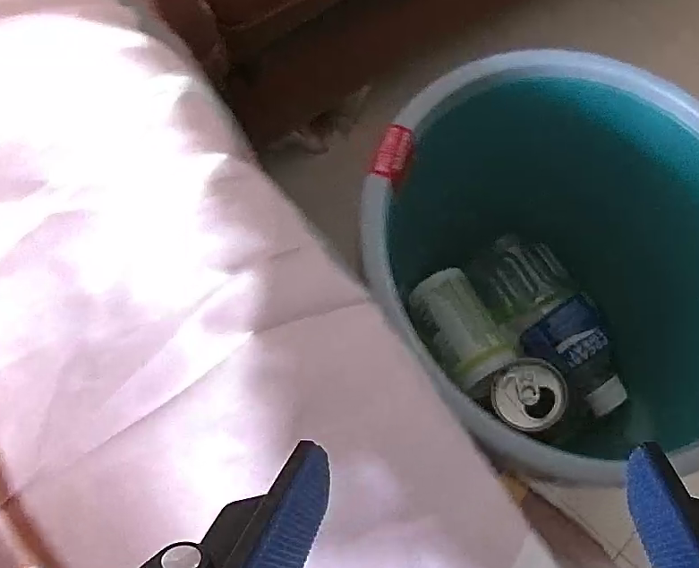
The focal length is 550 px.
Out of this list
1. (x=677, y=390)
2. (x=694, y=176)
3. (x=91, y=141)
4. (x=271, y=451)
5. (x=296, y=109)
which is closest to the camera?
(x=271, y=451)

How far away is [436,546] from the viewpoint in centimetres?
13.5

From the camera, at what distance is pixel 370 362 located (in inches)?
6.55

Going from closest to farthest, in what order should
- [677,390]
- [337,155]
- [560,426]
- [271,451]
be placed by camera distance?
[271,451]
[677,390]
[560,426]
[337,155]

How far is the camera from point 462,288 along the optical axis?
410mm

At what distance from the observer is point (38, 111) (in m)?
0.200

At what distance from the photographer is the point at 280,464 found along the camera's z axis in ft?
0.465

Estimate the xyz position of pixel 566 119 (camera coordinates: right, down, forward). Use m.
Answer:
(0.128, -0.102, 0.305)

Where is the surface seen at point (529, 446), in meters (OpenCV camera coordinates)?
(0.069, 0.064, 0.201)

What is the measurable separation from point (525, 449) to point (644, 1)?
1.087m

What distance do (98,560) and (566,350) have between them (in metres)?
0.337

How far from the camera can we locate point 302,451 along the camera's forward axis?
108 millimetres

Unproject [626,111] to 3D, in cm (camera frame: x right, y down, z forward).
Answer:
(16.1, -10.7, 28.9)

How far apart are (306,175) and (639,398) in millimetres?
531

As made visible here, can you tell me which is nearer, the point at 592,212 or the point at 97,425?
the point at 97,425

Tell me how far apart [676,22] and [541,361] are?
930 mm

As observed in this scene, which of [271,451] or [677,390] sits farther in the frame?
[677,390]

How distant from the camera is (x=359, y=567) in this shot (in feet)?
0.434

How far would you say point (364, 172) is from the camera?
0.752 metres

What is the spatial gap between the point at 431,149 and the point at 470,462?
0.177 m

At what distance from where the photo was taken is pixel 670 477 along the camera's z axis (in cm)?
8.4

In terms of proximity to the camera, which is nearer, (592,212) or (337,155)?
(592,212)

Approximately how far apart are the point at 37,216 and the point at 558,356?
0.342 m
